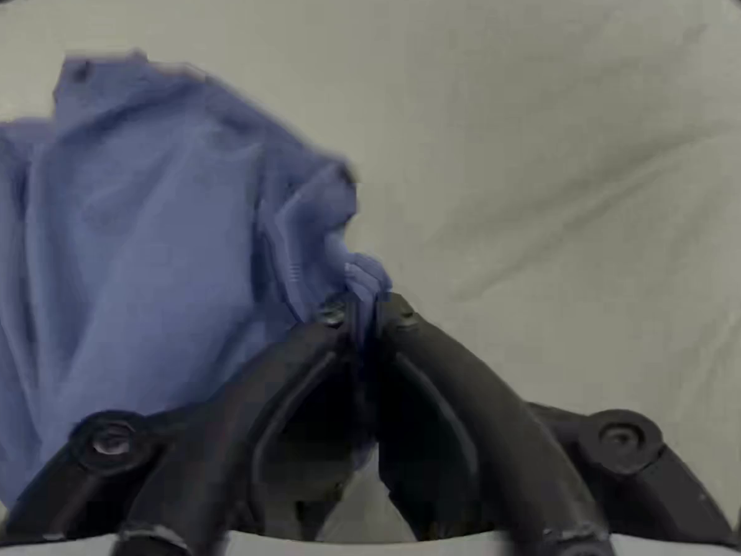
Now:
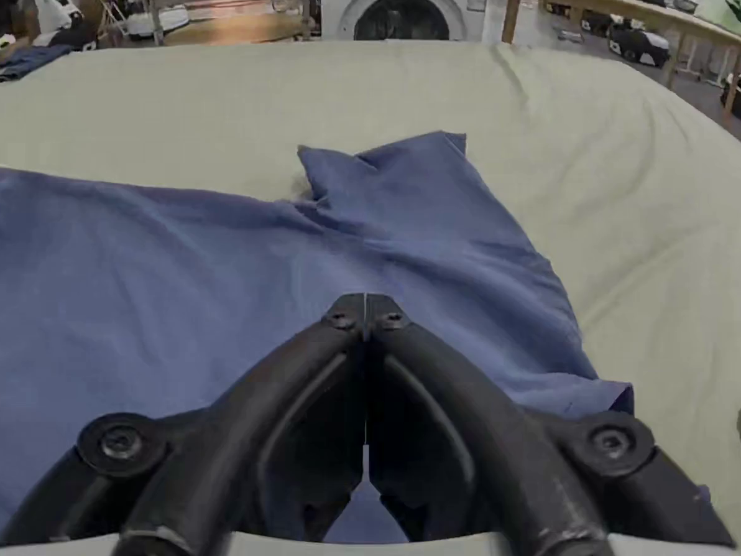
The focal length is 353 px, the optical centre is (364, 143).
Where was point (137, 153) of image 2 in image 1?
[124, 22]
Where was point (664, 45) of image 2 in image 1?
out of view
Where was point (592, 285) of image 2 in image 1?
[607, 160]
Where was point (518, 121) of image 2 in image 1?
out of view
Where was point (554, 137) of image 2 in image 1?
out of view
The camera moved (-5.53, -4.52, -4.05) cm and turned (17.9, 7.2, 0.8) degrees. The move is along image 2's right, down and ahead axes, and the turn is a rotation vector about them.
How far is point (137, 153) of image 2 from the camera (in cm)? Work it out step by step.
In image 1: (124, 22)
Lens distortion: too large to triangulate
Depth by eye ≈ 37.3 cm
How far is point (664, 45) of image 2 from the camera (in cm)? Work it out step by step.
In image 1: out of view, so can't triangulate
Depth by eye ≈ 291.9 cm
